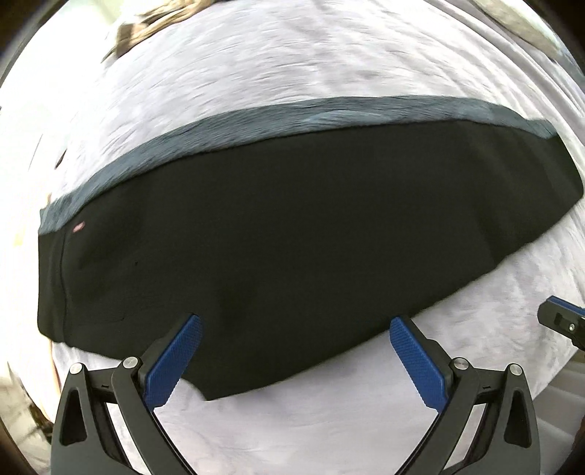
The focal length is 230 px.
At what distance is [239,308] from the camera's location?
149 millimetres

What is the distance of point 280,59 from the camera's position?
199 mm

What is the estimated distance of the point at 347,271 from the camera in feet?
0.494

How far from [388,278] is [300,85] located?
20.3 centimetres

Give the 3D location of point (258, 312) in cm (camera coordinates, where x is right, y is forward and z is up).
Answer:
(-2.2, 14.8, -4.4)

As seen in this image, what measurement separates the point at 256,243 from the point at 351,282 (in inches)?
2.79

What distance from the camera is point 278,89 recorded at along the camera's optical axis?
7.50 inches

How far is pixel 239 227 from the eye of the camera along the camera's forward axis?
0.522 feet

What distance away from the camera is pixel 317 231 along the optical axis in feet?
0.511

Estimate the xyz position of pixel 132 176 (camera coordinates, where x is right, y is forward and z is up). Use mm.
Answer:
(-153, 171, 69)

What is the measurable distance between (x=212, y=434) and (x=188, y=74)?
1.313 feet

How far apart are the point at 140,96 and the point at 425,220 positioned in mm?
376

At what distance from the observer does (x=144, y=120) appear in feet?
0.657

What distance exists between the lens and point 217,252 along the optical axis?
6.19 inches

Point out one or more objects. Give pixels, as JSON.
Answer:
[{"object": "pale lilac bedspread", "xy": [292, 430]}, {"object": "grey fleecy lining strip", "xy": [329, 113]}]
